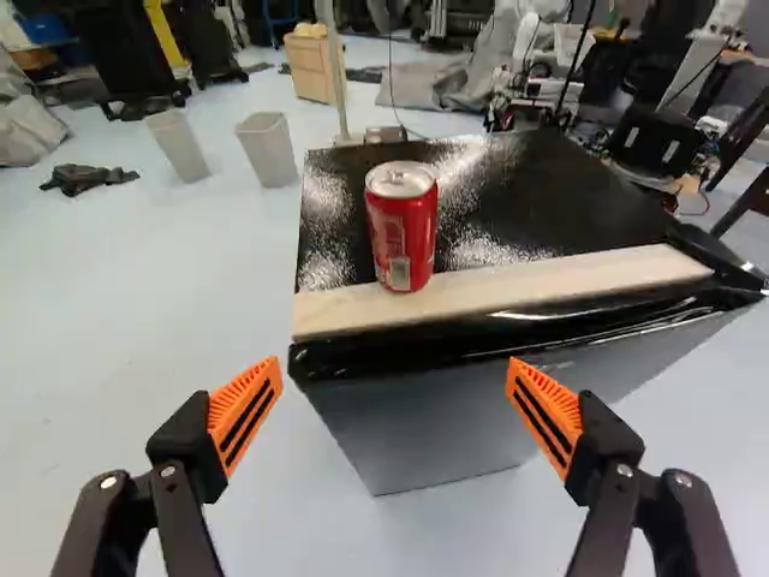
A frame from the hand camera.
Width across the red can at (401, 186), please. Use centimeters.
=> 5.3 centimeters
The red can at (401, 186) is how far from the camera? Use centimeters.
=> 21.2 centimeters
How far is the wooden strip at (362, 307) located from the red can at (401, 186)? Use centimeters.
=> 11.4 centimeters
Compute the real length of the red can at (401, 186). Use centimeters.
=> 11.1 centimeters
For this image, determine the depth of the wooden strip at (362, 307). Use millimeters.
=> 272 millimeters
